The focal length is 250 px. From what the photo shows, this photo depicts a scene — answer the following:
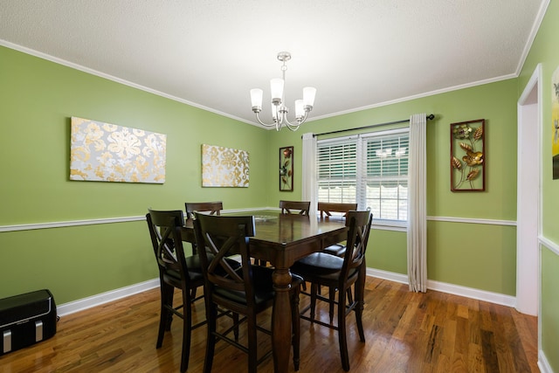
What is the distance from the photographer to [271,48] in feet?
6.93

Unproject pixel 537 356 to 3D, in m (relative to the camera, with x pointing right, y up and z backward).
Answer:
(1.81, -1.19, -1.75)

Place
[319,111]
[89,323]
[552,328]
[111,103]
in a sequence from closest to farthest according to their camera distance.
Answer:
[552,328]
[89,323]
[111,103]
[319,111]

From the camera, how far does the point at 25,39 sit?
2008 millimetres

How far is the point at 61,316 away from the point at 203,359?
5.10 ft

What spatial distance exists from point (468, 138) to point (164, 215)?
3165 millimetres

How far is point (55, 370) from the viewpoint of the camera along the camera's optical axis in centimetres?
162

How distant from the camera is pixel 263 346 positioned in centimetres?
189

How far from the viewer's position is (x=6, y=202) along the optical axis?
2.06 metres

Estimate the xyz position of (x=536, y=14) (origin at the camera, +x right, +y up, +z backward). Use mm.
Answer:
(1740, 1164, -1691)

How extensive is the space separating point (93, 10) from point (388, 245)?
374 cm

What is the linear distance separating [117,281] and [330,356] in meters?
2.30

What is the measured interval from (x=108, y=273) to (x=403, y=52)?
141 inches

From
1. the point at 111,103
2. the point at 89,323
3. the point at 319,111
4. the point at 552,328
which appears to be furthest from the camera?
the point at 319,111

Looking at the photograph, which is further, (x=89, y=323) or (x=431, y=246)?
(x=431, y=246)

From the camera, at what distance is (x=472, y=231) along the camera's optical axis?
2.79 metres

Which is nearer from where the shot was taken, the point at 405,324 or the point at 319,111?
the point at 405,324

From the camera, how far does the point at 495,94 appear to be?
2.66 meters

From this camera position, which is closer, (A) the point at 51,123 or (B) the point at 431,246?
(A) the point at 51,123

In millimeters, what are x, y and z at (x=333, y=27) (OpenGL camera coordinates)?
(395, 1169, -1839)

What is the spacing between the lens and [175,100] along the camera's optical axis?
3246 millimetres

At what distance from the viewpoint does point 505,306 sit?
8.41 ft

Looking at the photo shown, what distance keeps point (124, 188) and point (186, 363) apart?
1942mm
